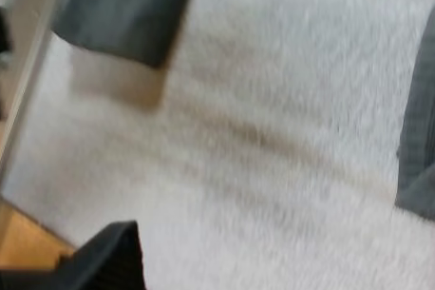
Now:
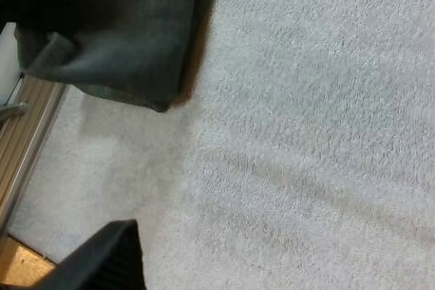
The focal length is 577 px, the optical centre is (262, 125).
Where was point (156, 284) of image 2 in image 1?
[159, 267]
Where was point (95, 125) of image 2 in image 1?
[86, 82]
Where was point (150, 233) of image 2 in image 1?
[151, 209]
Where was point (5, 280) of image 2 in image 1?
[2, 248]
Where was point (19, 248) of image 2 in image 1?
[14, 214]
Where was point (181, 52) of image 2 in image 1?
[176, 0]
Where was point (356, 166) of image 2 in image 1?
[382, 143]
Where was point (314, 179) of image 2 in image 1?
[333, 156]
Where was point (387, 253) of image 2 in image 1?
[418, 248]
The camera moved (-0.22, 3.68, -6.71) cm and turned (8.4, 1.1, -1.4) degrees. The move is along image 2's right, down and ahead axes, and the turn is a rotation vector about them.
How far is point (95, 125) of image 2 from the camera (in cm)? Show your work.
Same point in image 1: (86, 82)
Lens distortion: small
Corrected for the turn = (86, 82) rotated by (-8.4, -1.1, 1.4) degrees = (74, 162)
Parallax in y = 162 - 125 = 37 px
Pixels from centre = 162 - 125 = 37 px
Depth = (focal length * move down - pixels from centre * move ahead) / parallax = (577 * 3.68 - 37 * (-6.71)) / 37 = (2123.36 - (-248.27)) / 37 = 2371.63 / 37 = 64.1 cm
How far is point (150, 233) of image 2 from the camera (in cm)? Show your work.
Same point in image 1: (151, 209)
Lens distortion: small
Corrected for the turn = (151, 209) rotated by (-8.4, -1.1, 1.4) degrees = (132, 295)
Parallax in y = 295 - 233 = 62 px
Pixels from centre = 295 - 125 = 170 px
Depth = (focal length * move down - pixels from centre * move ahead) / parallax = (577 * 3.68 - 170 * (-6.71)) / 62 = (2123.36 - (-1140.7)) / 62 = 3264.06 / 62 = 52.6 cm
